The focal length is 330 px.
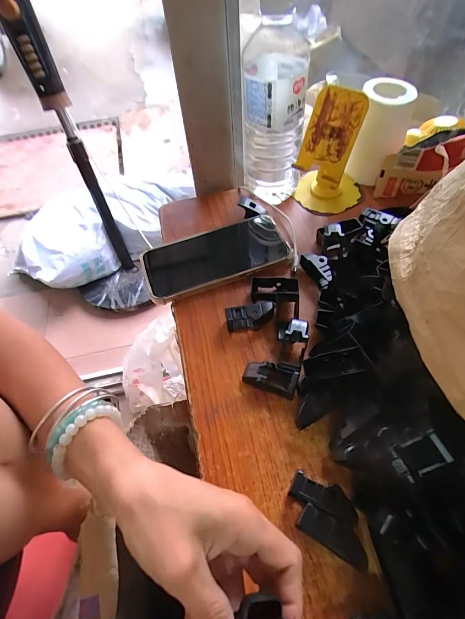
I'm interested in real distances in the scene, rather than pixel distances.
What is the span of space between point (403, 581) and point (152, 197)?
1.141 metres

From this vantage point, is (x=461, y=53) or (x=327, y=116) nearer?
(x=327, y=116)

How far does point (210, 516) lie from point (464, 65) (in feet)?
3.917

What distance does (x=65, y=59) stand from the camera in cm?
221.2

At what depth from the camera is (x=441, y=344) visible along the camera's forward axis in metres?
0.196

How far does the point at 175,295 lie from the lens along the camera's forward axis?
358mm

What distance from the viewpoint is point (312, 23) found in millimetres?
1451

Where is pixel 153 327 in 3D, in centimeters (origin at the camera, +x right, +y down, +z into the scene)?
(-16.9, 3.8, 70.9)

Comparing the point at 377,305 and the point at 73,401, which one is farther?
the point at 377,305

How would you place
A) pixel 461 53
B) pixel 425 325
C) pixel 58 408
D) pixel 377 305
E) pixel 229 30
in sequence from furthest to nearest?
pixel 461 53
pixel 229 30
pixel 377 305
pixel 58 408
pixel 425 325

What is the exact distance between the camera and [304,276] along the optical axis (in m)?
0.383

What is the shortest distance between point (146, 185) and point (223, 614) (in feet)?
3.803

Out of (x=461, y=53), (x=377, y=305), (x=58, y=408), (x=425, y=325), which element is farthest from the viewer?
(x=461, y=53)

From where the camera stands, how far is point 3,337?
261 millimetres

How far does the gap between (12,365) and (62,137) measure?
1879mm

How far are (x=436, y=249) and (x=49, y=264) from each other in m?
0.998

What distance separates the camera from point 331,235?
37.4 centimetres

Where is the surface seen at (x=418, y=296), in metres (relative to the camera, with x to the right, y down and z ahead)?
(0.123, -0.009, 0.218)

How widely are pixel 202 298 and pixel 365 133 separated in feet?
0.944

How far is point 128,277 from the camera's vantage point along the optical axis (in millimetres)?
1130

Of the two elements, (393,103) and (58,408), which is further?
(393,103)

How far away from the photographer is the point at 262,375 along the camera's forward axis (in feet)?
0.973

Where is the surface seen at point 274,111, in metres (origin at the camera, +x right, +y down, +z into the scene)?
(0.044, -0.210, 0.350)
